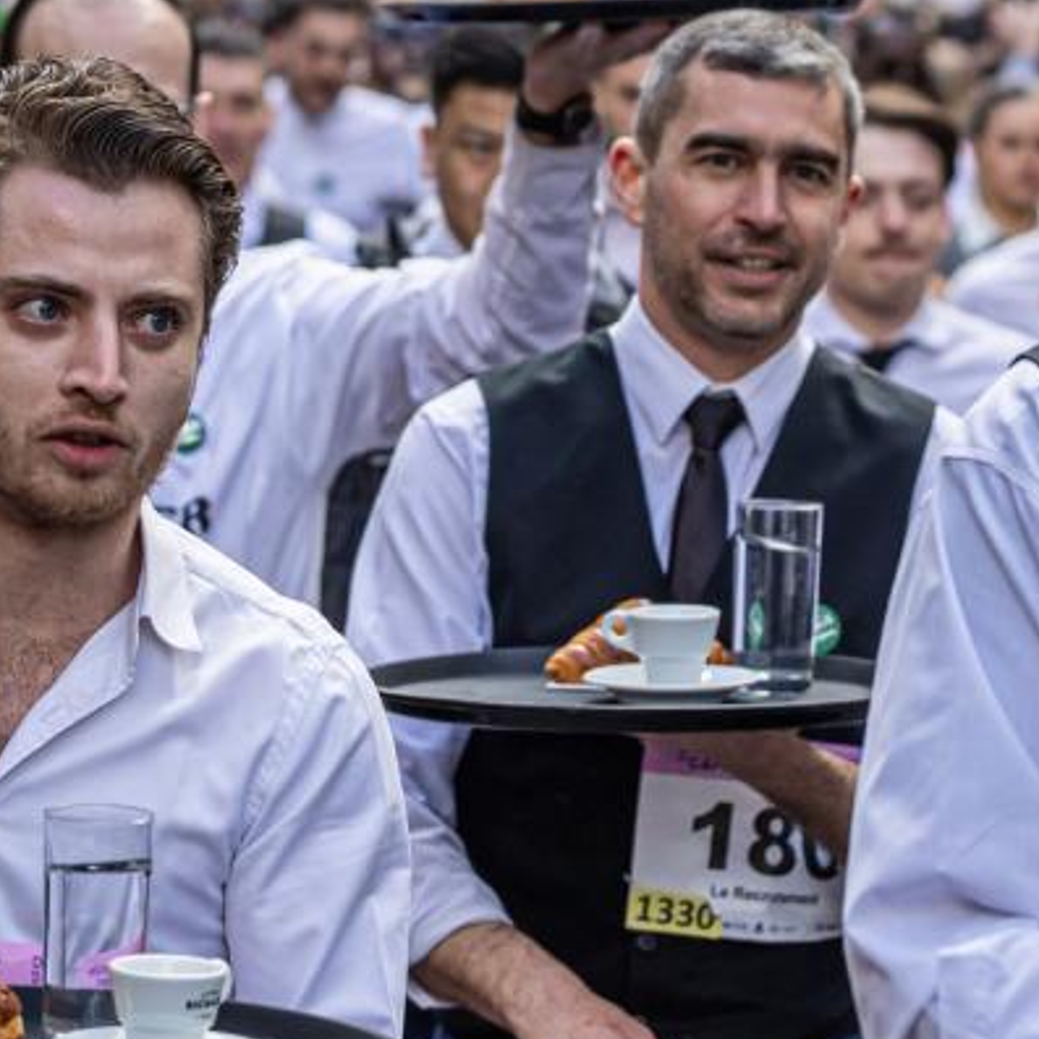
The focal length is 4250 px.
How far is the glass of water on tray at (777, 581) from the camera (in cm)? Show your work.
Endpoints: (779, 499), (773, 689)
Real size ≈ 22.9 cm
Apparent size = √((779 − 773)² + (689 − 499)²) = 190 px
Distance from the camera = focal length × real size / apparent size = 4250 × 22.9 / 190 = 512.2 cm
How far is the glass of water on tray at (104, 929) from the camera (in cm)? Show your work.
Endpoints: (98, 806), (97, 1021)
Real size ≈ 18.5 cm
Apparent size = √((98 − 97)² + (1021 − 806)²) = 215 px
Distance from the camera = focal length × real size / apparent size = 4250 × 18.5 / 215 = 365.7 cm
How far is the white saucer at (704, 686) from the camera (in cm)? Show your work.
Endpoints: (582, 682), (760, 682)
Real size ≈ 20.8 cm
Apparent size = 760 − 582 = 178 px
Distance from the camera = focal length × real size / apparent size = 4250 × 20.8 / 178 = 496.6 cm
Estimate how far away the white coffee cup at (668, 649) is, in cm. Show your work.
Endpoints: (603, 627), (719, 627)
Real size ≈ 13.6 cm
Apparent size = 719 − 603 = 116 px
Distance from the camera = focal length × real size / apparent size = 4250 × 13.6 / 116 = 498.3 cm
